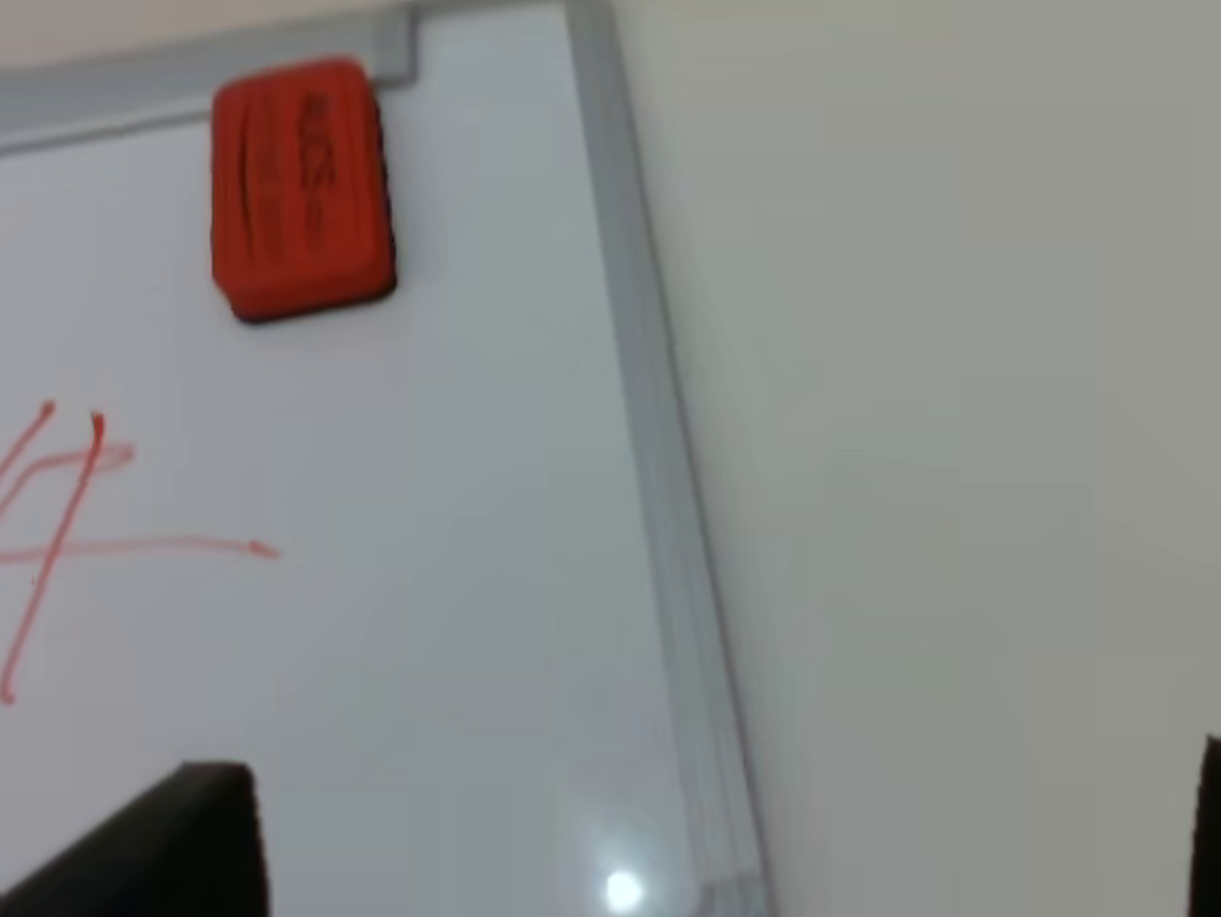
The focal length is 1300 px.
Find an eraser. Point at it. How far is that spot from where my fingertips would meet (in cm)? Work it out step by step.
Where the fingertips would meet: pixel (718, 809), depth ≈ 12.0 cm
Eraser: pixel (303, 183), depth ≈ 44.6 cm
Ahead = object depth - fingertip depth = 44.6 - 12.0 = 32.6 cm
Right of the fingertips ≈ -13.4 cm
Down from the fingertips ≈ -13.2 cm
Total distance = sqrt(ahead^2 + right^2 + down^2) = sqrt(32.6^2 + (-13.4)^2 + (-13.2)^2) = 37.6 cm
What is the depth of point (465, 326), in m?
0.431
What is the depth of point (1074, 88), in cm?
46.0
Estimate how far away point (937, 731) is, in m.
0.351
